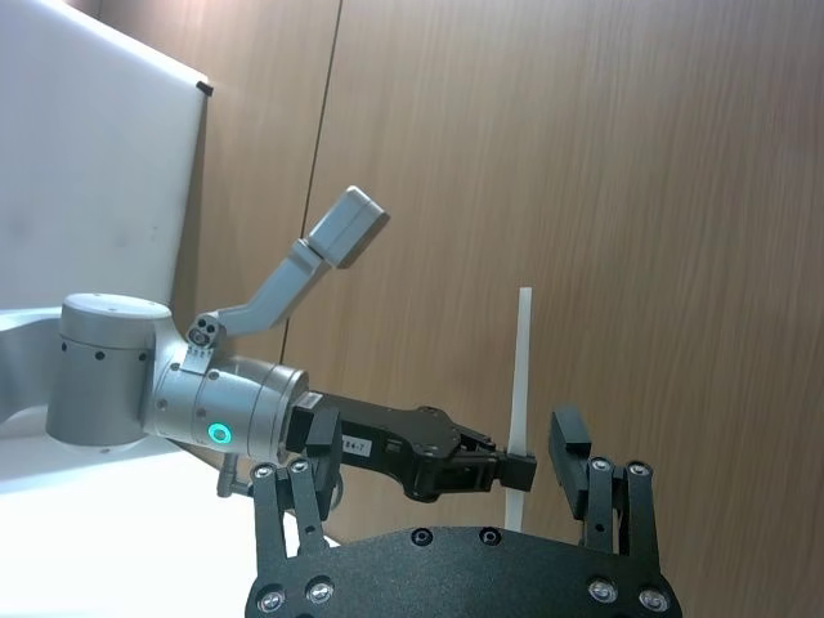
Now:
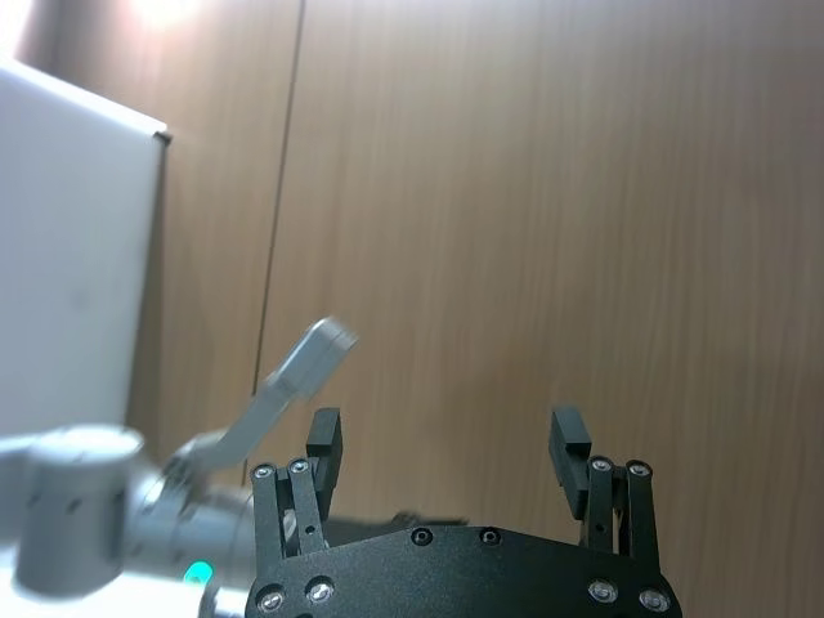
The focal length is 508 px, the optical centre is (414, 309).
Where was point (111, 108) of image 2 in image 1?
[155, 57]
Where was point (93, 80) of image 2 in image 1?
[137, 31]
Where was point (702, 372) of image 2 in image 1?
[737, 332]
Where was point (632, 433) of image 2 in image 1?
[660, 390]
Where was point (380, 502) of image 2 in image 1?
hidden
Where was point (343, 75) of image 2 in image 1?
[386, 26]
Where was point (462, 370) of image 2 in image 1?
[492, 323]
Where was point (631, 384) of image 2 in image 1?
[663, 342]
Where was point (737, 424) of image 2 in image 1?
[769, 384]
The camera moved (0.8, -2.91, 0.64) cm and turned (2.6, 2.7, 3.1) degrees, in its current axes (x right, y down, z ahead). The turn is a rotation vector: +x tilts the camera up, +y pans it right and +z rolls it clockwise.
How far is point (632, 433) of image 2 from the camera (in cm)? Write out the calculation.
In image 1: (660, 390)
Lens distortion: small
With the camera's turn undone = (660, 390) rotated by (-2.6, -2.7, -3.1) degrees = (637, 399)
Disparity in y = 399 − 433 = -34 px
Pixels from centre = 399 − 309 = 90 px
Depth = (focal length × move down − pixels from centre × move ahead) ÷ disparity = (508 × (-2.91) − 90 × 0.64) ÷ (-34) = (-1478.28 − 57.6) ÷ (-34) = -1535.88 ÷ (-34) = 45.2 cm
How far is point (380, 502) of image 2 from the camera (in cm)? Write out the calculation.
In image 1: hidden, so can't triangulate
Depth ≈ 60.2 cm
